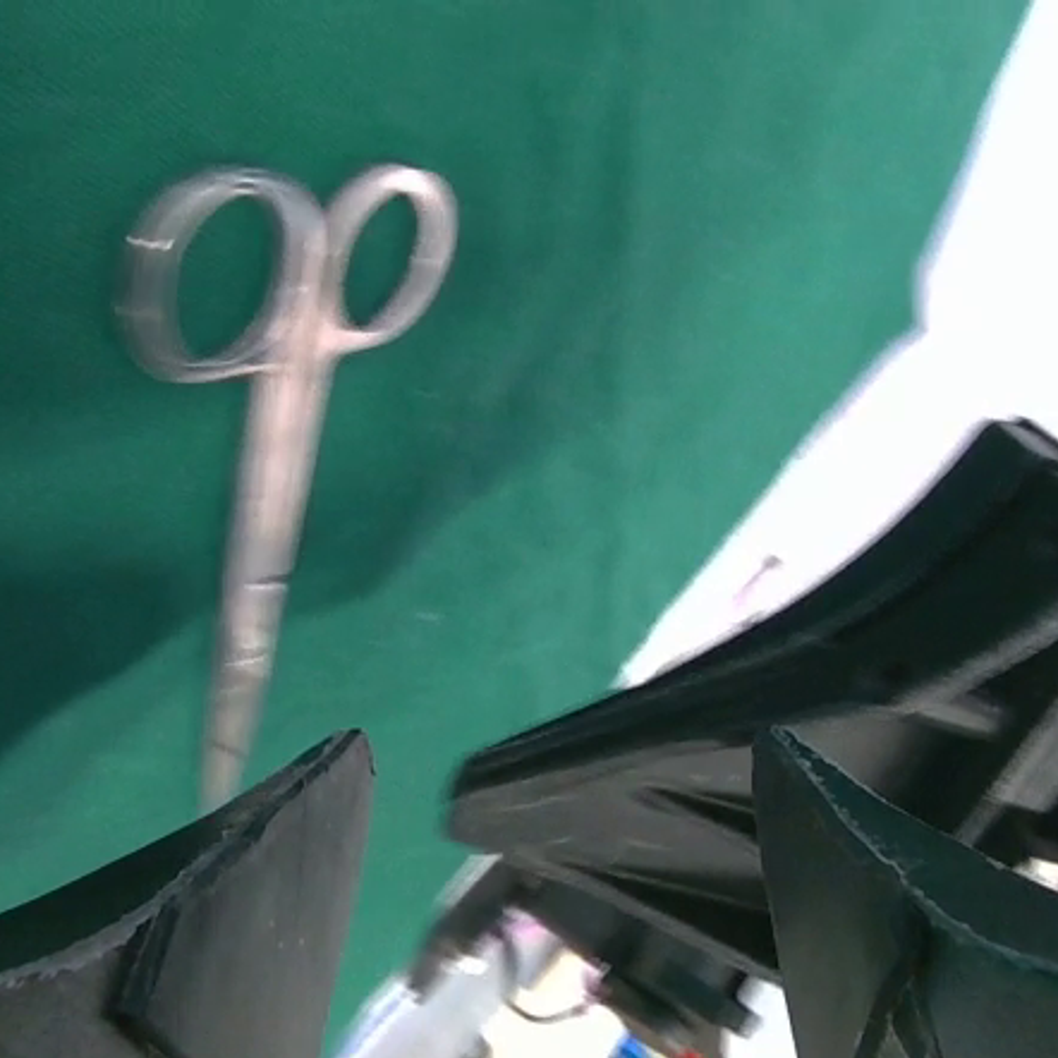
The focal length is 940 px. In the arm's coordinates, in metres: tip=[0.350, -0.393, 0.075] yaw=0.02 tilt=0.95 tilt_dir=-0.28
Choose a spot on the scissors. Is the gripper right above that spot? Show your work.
Scissors: at (302, 329)
Where the gripper would land: (305, 546)
Gap right in the picture ≈ 0.015 m
Gap up in the picture ≈ 0.042 m
Picture right, in the arm's axes = (cos(yaw), sin(yaw)) = (cos(0.02), sin(0.02)) = (1.000, 0.020)
Picture up, in the arm's axes = (-sin(yaw), cos(yaw)) = (-0.020, 1.000)
Move = gap right · picture right + gap up · picture up = 0.015 · (1.000, 0.020) + 0.042 · (-0.020, 1.000) = (0.014, 0.042) m
Target = tip + move = (0.350, -0.393) + (0.014, 0.042) = (0.364, -0.351) m
Length of the move = √(0.014² + 0.042²) = 0.044 m
Lined up (within 0.02 m)? 0.044 ≥ 0.02, so no
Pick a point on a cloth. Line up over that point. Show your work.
Cloth: at (702, 185)
Where the gripper would land: (305, 546)
Gap right in the picture ≈ 0.125 m
Gap up in the picture ≈ -0.005 m (measured in the arm's xy plane; from this camera angle, the point appears above the landing spot)
Picture right, in the arm's axes = (cos(yaw), sin(yaw)) = (cos(0.02), sin(0.02)) = (1.000, 0.020)
Picture up, in the arm's axes = (-sin(yaw), cos(yaw)) = (-0.020, 1.000)
Move = gap right · picture right + gap up · picture up = 0.125 · (1.000, 0.020) + (-0.005) · (-0.020, 1.000) = (0.125, -0.003) m
Target = tip + move = (0.350, -0.393) + (0.125, -0.003) = (0.475, -0.396) m
Length of the move = √(0.125² + (-0.003)²) = 0.125 m
Lined up before the move (within 0.02 m)? 0.125 ≥ 0.02, so no
